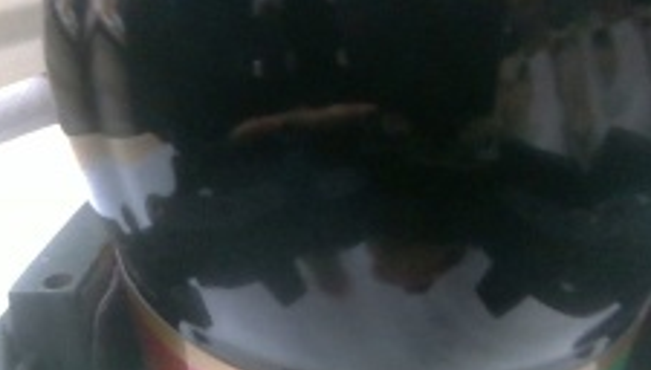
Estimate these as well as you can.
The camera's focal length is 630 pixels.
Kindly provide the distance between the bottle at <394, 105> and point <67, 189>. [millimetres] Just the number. 284
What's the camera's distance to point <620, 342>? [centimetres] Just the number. 6.9
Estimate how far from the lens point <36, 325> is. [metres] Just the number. 0.072
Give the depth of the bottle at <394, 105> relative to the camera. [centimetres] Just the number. 4.9
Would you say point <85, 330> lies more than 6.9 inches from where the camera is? Nope.
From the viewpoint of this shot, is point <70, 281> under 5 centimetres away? Nope.
